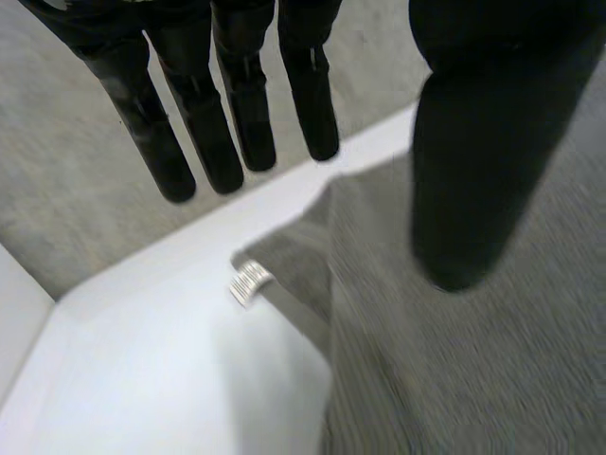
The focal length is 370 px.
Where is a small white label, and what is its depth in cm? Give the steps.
Location: (251, 277)
Edges: (234, 296), (263, 266)
Size in the image = sqrt((263 - 234)^2 + (296 - 266)^2) = 42 px
Physical size: about 4.1 cm
Depth = focal length * physical size / size in the image = 370 * 4.1 / 42 = 36.1 cm
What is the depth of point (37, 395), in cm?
38.4
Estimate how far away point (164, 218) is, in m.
0.63
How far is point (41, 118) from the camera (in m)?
0.53
